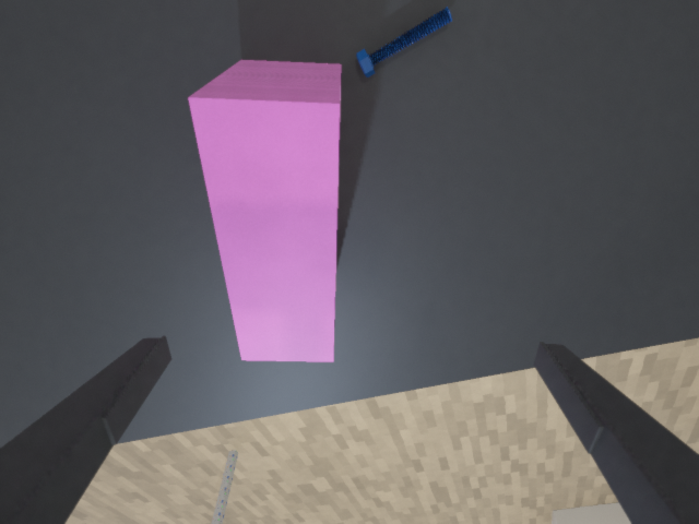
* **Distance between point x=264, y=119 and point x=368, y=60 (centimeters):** 7.0
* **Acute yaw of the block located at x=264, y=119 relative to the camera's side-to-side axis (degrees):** 88
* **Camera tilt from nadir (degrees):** 37
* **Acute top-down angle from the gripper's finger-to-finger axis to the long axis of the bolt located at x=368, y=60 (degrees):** 28
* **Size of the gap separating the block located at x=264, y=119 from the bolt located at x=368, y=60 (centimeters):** 0.8
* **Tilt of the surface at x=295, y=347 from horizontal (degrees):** 0
